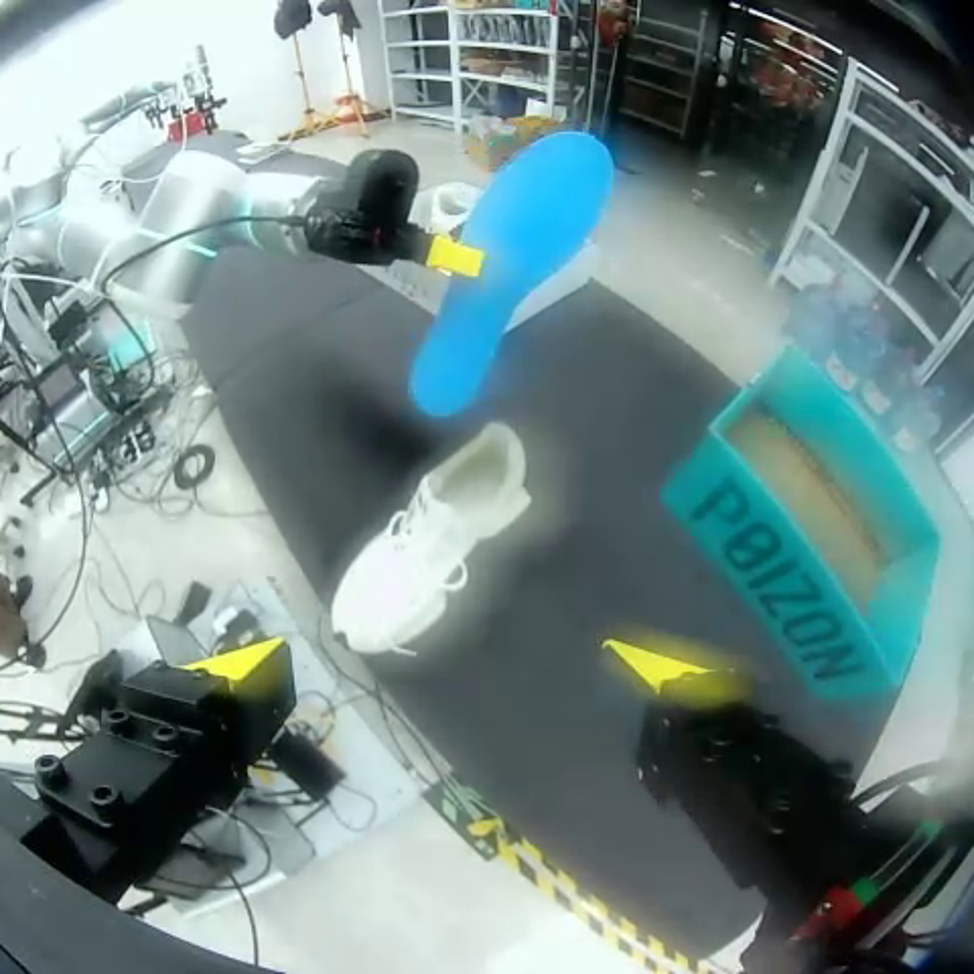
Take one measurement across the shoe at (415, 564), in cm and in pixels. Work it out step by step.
Physical size: about 27.7 cm
Opposite edges: (347, 645), (520, 443)
Apparent size = sqrt((520 - 347)^2 + (645 - 443)^2) = 266 px
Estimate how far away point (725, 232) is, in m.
2.31
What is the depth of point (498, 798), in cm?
37.5
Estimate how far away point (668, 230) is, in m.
2.27
